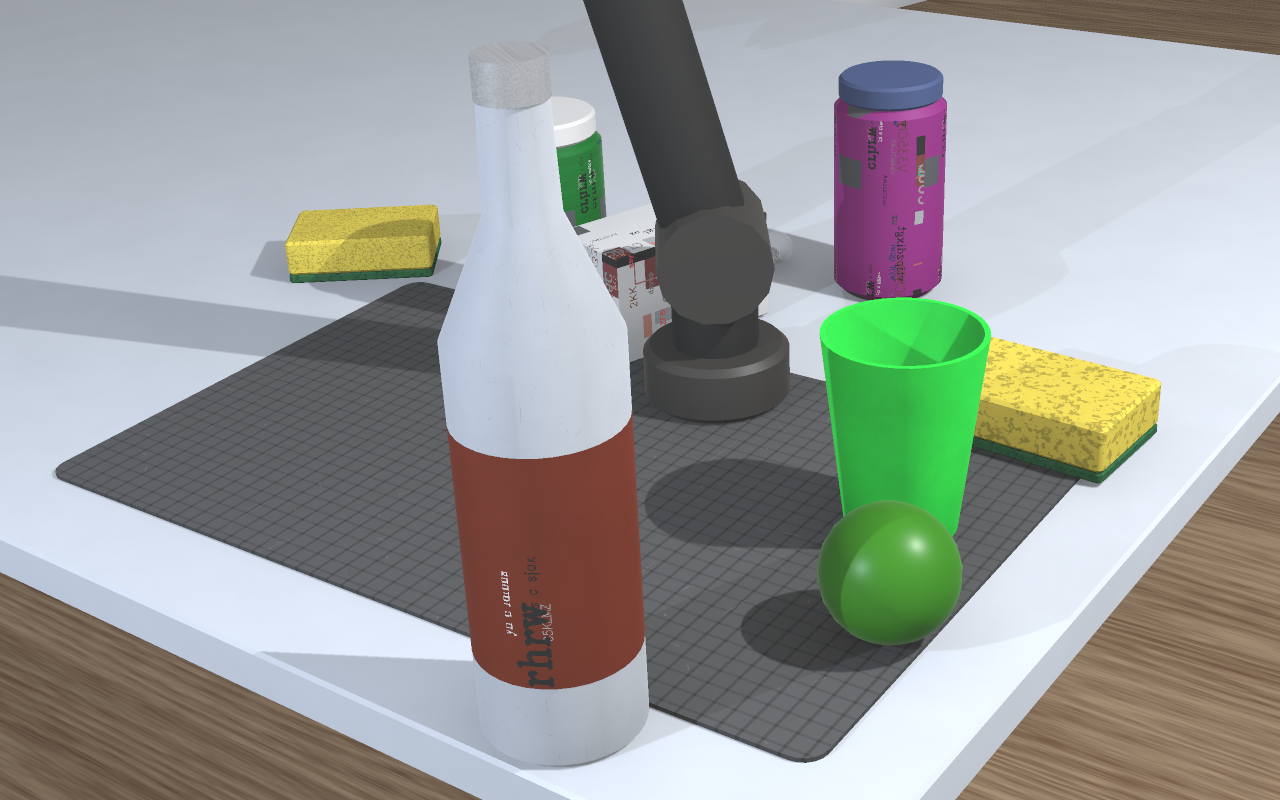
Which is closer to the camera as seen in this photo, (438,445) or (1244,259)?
(438,445)

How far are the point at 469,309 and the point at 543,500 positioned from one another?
8.1 cm

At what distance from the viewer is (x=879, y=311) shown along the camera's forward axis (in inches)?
35.31

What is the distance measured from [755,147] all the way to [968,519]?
2.055 feet

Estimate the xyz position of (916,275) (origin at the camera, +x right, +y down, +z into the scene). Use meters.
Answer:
(0.184, -0.083, 1.156)

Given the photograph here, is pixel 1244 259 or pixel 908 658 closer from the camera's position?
pixel 908 658

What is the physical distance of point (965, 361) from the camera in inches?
32.70

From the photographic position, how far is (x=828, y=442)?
3.253 ft

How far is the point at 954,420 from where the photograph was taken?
84.7 centimetres

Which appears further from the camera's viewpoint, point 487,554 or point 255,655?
point 255,655

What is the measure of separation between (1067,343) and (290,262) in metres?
0.542

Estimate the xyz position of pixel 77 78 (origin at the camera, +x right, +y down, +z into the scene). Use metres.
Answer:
(-0.570, -0.326, 1.763)

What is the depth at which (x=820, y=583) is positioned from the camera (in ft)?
2.628

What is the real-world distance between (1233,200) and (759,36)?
0.615 metres

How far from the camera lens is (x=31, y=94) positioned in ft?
5.641

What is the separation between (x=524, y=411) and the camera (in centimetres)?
66.9

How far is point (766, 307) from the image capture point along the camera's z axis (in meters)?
1.152
